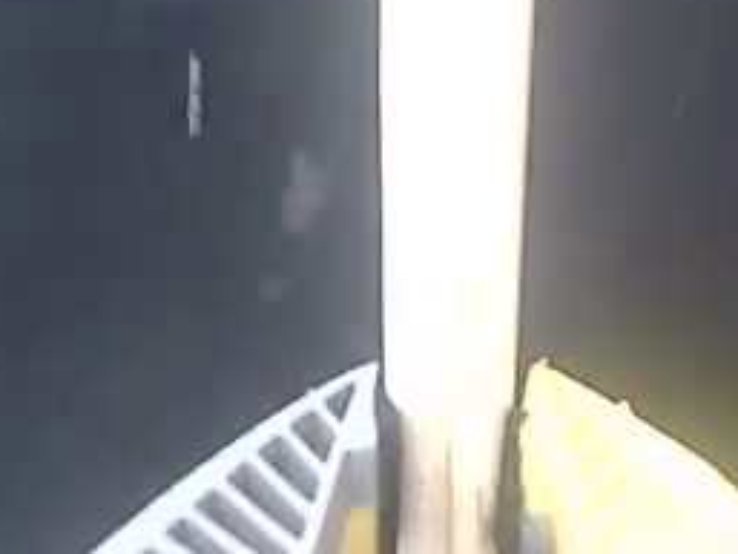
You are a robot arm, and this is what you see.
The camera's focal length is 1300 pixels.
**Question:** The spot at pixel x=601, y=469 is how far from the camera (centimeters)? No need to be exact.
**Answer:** I'd say 12 cm.

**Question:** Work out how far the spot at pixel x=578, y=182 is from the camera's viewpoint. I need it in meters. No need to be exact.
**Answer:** I'd say 0.29 m.

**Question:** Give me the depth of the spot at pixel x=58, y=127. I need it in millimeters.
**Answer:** 291 mm.

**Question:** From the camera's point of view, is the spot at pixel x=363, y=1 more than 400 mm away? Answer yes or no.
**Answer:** no

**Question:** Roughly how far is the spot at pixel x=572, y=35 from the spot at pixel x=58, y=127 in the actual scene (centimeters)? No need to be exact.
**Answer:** About 12 cm, straight-line.

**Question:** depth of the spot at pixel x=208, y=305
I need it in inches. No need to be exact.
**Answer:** About 11 in from the camera.

